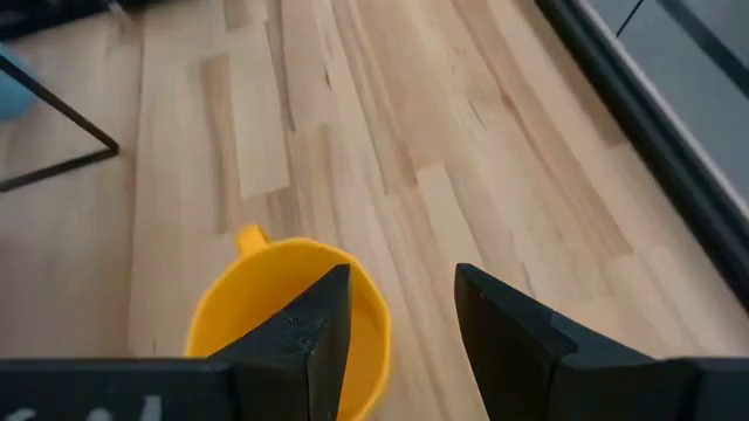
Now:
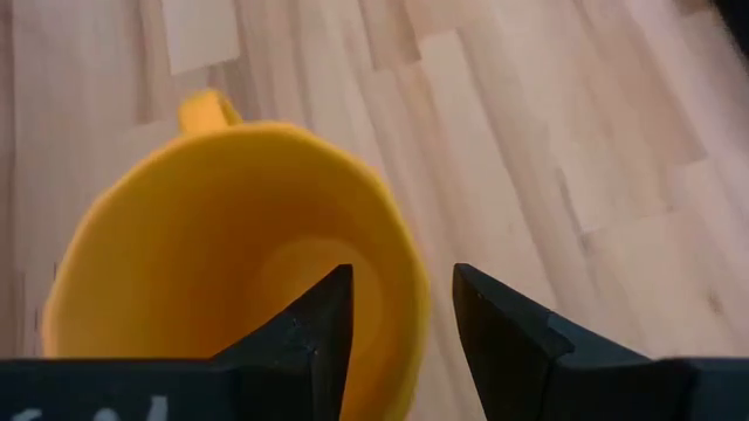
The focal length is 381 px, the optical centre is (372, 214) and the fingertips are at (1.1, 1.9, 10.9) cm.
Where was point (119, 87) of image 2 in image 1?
[205, 208]
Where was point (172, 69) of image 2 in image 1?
[242, 195]
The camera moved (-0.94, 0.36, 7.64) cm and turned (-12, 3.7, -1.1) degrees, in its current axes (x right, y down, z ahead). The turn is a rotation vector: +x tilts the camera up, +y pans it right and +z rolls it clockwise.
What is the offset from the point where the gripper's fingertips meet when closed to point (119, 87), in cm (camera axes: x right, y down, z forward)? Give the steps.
In image 1: (205, 208)
Lens distortion: small
Without the rotation = (205, 208) rotated by (12, -3.7, 1.1) degrees = (171, 121)
Shift in x = 171 - 119 = 52 px
Pixels from centre = 171 - 372 = -201 px
Depth = (focal length · move right - pixels from centre · move ahead) / shift = (381 · (-0.94) - (-201) · 7.64) / 52 = (-358.14 - (-1535.64)) / 52 = 1177.5 / 52 = 22.6 cm
Right of the camera ≈ -15.1 cm
Down from the camera ≈ -7.7 cm
From the fingertips = (right, down, depth) - fingertips = (-15.1, -7.7, 22.6) - (1.1, 1.9, 10.9) = (-16.2, -9.6, 11.7) cm
If I closed now, would that point be between the fingertips? no
